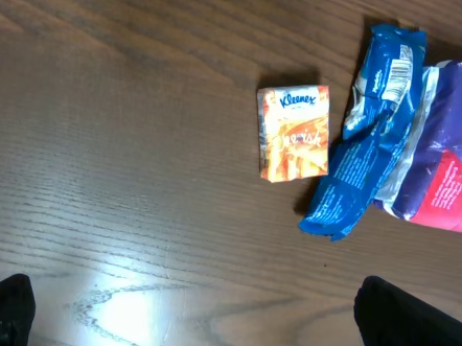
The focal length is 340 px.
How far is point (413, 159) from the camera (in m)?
0.275
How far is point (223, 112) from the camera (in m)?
0.282
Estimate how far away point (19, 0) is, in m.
0.237
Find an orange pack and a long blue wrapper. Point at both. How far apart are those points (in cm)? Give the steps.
Orange pack: pixel (293, 107), depth ≈ 25.9 cm
Long blue wrapper: pixel (389, 81), depth ≈ 26.7 cm
Difference across the image ≈ 8.3 cm
Depth difference = 26.7 − 25.9 = 0.8 cm
Straight-line distance = √(difference across the image² + depth difference²) = √(8.3² + 0.8²) = 8.3 cm
